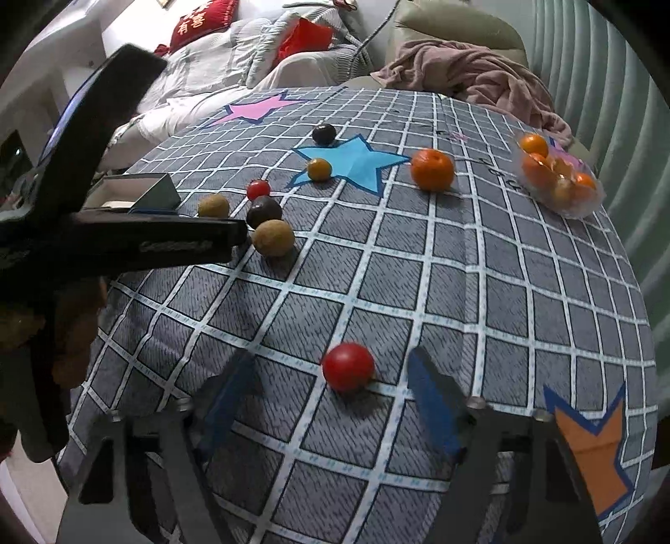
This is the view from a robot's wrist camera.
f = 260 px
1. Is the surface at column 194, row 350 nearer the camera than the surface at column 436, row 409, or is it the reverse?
Looking at the surface at column 194, row 350 and the surface at column 436, row 409, what sits nearer the lens is the surface at column 436, row 409.
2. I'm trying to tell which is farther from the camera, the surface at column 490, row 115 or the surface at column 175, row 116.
Between the surface at column 490, row 115 and the surface at column 175, row 116, the object deeper in the scene is the surface at column 175, row 116.
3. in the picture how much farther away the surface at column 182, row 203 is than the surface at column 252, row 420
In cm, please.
From the viewpoint, the surface at column 182, row 203 is farther than the surface at column 252, row 420 by approximately 11.8 centimetres.
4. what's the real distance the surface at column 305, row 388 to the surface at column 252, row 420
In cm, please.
The real-world distance between the surface at column 305, row 388 and the surface at column 252, row 420 is approximately 3.1 centimetres.
